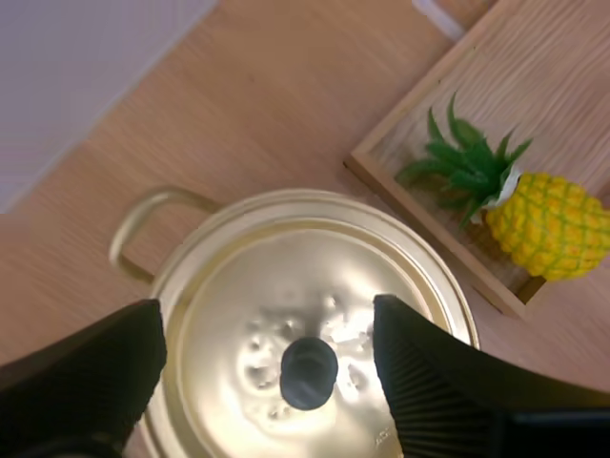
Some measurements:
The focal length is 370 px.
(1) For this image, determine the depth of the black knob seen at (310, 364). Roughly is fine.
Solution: 16 centimetres
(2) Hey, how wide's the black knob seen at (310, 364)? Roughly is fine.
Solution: 2 centimetres
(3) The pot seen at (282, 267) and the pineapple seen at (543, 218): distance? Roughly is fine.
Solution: 15 centimetres
